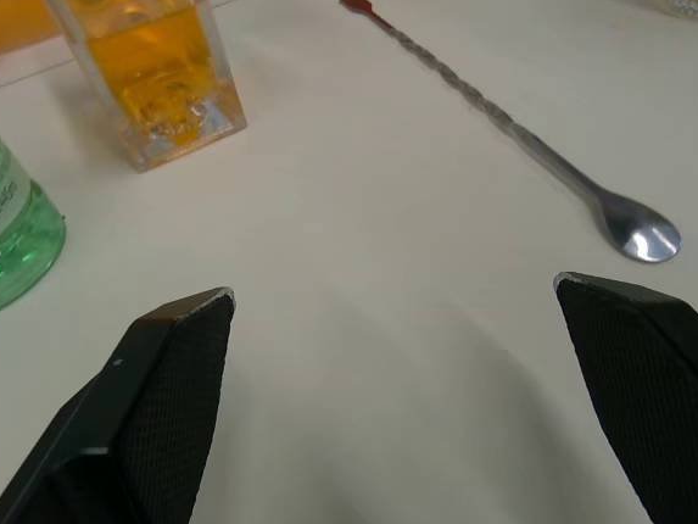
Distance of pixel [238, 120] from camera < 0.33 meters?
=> yes
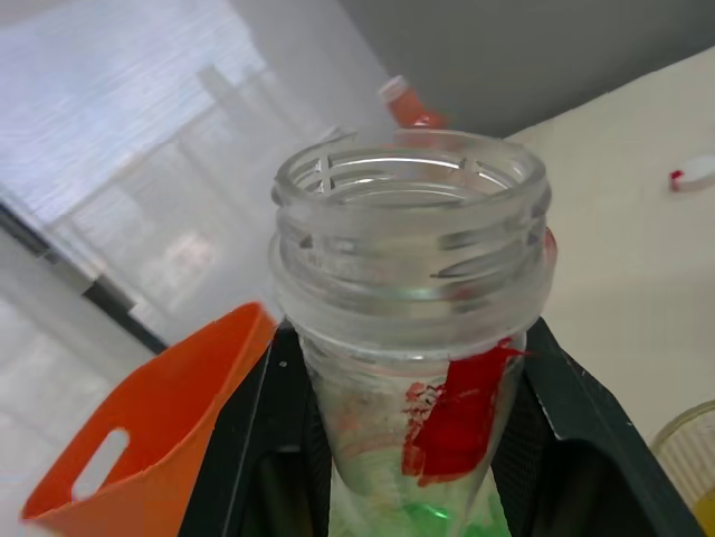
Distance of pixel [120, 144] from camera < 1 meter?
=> yes
